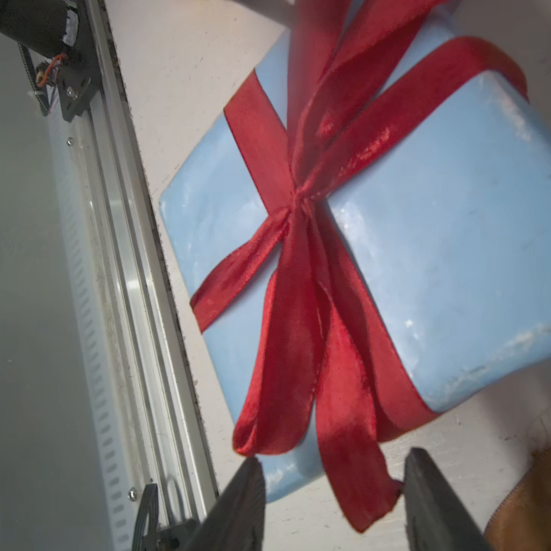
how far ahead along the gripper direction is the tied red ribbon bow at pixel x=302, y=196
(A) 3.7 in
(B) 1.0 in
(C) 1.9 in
C
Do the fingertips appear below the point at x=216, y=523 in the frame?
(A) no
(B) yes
A
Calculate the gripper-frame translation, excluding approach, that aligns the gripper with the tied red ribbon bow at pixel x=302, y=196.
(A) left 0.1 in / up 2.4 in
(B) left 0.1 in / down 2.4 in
A
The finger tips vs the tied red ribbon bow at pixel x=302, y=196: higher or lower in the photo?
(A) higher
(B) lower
B
